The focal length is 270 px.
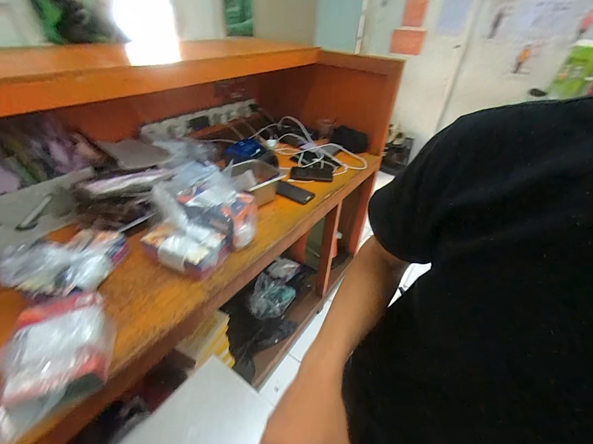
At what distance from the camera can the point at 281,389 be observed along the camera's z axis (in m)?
1.253

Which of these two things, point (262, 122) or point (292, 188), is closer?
point (292, 188)

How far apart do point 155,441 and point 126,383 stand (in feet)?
0.553

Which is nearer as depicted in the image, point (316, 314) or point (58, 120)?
point (58, 120)

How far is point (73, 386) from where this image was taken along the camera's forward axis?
425 mm

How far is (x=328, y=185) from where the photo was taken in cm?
103.8

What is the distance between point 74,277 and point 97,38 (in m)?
0.959

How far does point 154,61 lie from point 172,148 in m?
1.618

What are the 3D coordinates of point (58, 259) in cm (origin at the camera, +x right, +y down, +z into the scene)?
(-49.2, 7.8, 55.6)

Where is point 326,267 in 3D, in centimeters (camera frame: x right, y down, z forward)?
(17.9, 27.3, 162.8)

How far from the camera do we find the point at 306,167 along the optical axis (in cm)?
112.4

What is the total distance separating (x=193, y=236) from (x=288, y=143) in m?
0.772

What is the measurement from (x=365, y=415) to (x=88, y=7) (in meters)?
1.423

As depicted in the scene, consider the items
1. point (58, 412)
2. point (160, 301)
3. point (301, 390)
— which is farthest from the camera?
point (160, 301)

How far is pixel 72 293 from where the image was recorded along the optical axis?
546 millimetres

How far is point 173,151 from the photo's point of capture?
43.80 inches

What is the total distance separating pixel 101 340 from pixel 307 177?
0.805 meters

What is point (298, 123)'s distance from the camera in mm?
1372

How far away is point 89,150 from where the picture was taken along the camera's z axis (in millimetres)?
858

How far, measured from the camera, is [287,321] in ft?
4.448

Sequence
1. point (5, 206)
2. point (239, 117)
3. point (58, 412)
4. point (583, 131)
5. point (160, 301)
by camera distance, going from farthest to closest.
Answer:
point (239, 117) → point (5, 206) → point (160, 301) → point (58, 412) → point (583, 131)

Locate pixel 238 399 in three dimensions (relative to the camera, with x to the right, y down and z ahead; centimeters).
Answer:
(-9.5, 29.1, 44.0)
